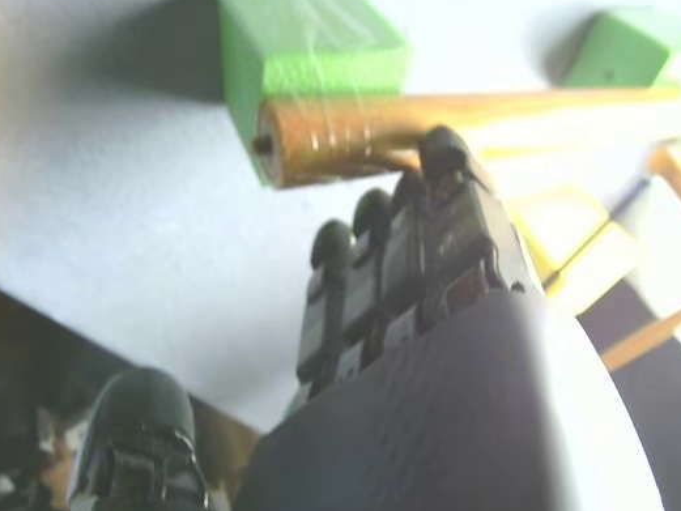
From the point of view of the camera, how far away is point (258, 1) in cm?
17.6

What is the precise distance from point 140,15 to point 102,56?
0.024 meters

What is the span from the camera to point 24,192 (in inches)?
8.48

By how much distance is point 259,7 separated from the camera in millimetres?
173

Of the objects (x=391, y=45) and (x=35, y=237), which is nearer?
(x=391, y=45)

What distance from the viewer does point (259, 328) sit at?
0.412 metres

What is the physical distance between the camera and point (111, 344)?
334mm

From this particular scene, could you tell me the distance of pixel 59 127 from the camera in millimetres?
201

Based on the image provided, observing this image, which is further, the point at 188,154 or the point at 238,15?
the point at 188,154

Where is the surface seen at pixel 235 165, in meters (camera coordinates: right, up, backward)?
(-0.060, 0.052, -0.257)

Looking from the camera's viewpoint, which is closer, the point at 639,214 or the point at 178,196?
the point at 178,196

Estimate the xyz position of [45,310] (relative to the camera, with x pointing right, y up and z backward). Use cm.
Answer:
(-19.0, -3.6, -27.8)

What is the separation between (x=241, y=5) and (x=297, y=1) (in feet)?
0.073

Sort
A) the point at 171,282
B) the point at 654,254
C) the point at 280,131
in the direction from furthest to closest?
the point at 654,254, the point at 171,282, the point at 280,131

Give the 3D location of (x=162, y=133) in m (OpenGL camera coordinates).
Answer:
(-0.089, 0.060, -0.224)

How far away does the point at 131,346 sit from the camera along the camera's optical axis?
1.141 feet

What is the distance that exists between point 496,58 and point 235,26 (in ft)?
0.599

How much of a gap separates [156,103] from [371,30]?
0.351 feet

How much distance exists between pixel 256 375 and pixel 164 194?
293mm

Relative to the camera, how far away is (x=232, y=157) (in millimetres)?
251

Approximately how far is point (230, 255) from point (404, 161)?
0.600 feet

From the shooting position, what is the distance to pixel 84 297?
284mm

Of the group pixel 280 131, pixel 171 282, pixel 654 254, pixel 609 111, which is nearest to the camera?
pixel 280 131
